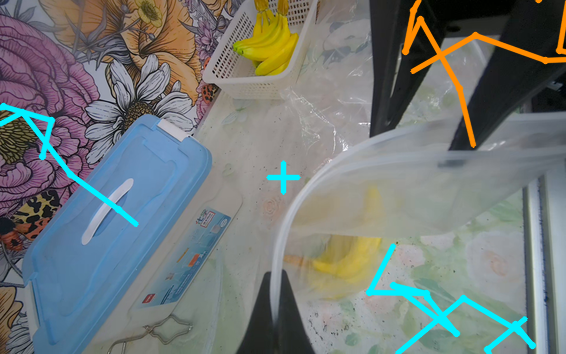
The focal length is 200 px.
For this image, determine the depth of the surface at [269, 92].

51.1 centimetres

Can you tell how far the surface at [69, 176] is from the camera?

41.0 centimetres

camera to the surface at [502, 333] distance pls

24.7 centimetres

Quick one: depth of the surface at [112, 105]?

45.3 centimetres

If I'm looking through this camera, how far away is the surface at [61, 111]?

38.5 centimetres

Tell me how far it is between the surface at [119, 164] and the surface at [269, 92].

35.8 centimetres

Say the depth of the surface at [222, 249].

42.4 centimetres

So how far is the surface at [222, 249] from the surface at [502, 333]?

43.7 centimetres

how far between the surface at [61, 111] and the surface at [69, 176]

12.1 centimetres

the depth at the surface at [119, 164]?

37.1 centimetres

